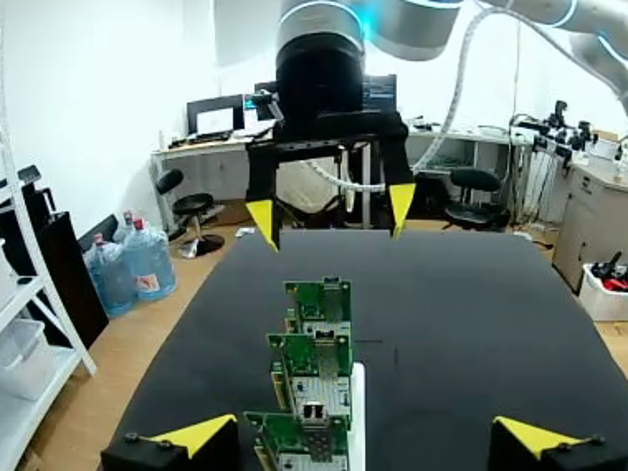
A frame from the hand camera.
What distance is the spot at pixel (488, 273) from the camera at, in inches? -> Its depth is about 23.0 in.
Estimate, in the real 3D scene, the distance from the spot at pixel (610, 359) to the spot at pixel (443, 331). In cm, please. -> It comes to 27.1 cm.
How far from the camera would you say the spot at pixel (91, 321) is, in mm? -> Looks like 1630 mm.
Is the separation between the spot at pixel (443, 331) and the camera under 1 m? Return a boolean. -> true
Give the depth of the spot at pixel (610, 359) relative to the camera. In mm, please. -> I'd say 344 mm.
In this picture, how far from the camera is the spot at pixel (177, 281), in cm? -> About 213.6 cm from the camera.
